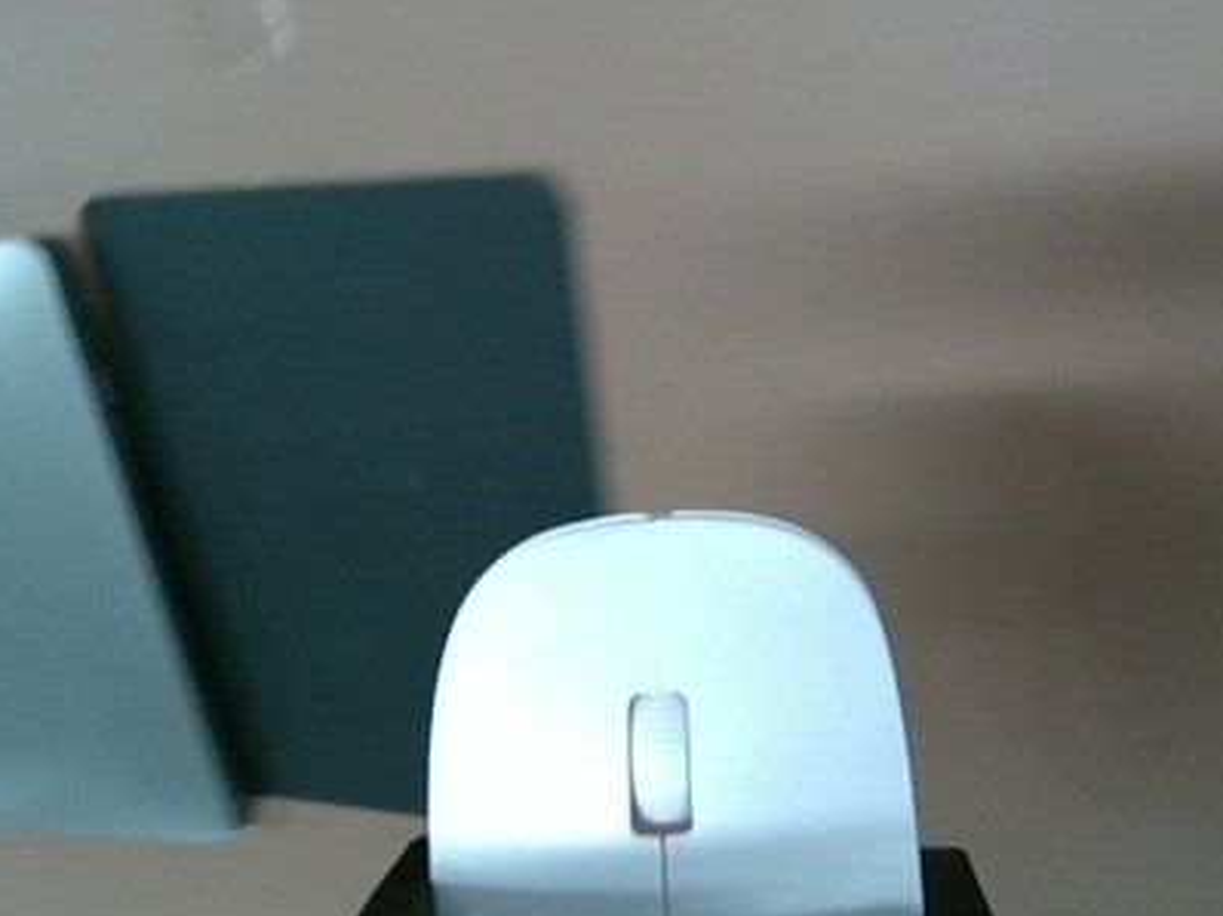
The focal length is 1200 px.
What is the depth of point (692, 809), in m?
0.138
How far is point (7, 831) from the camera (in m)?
0.468
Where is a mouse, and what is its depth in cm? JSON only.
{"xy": [674, 806], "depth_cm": 13.8}
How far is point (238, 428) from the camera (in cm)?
36.5
